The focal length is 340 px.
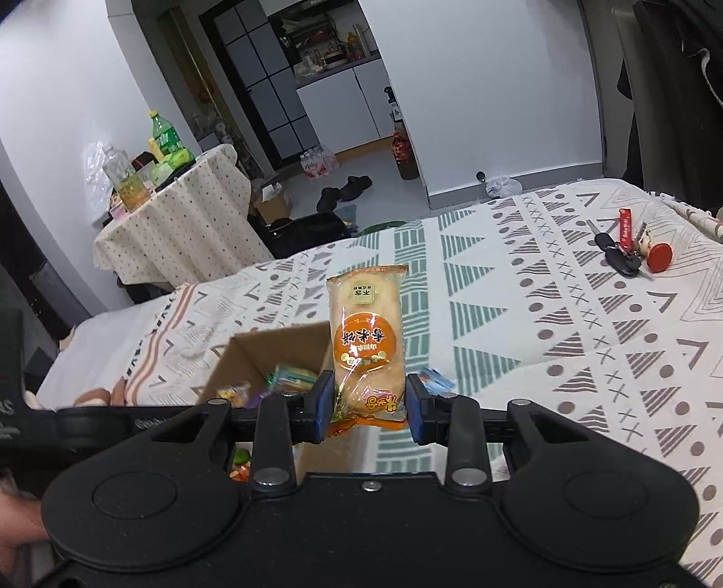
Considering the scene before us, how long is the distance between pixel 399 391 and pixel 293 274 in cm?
56.5

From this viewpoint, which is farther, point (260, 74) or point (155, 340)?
point (260, 74)

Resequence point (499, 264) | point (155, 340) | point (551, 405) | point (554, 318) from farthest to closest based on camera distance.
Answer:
point (155, 340) → point (499, 264) → point (554, 318) → point (551, 405)

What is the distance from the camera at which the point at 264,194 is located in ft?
7.267

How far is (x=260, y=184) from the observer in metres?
3.056

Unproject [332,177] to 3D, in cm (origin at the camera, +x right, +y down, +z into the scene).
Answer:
(-30.0, -92.2, 249.6)

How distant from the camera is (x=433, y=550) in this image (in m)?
0.039

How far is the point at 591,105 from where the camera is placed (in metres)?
1.136

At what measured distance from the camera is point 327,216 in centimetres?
132.6

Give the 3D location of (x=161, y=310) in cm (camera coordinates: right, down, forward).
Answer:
(-57.0, 3.8, 79.1)

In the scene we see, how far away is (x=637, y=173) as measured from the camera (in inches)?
21.28

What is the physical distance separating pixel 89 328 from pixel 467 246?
4.401ft

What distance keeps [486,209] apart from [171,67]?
11.221ft

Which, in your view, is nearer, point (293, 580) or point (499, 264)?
point (293, 580)

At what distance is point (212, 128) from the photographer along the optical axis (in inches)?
106.22

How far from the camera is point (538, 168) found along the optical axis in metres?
1.415

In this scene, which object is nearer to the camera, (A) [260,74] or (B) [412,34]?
(B) [412,34]

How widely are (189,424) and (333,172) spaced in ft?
8.911

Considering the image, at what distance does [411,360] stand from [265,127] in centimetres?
343.5

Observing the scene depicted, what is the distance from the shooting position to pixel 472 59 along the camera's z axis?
1115 mm

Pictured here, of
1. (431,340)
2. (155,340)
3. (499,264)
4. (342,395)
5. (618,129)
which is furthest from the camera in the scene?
(618,129)

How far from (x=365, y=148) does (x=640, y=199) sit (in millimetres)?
2543

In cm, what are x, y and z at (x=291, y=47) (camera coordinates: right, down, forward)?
(-73.8, -230.2, 243.4)
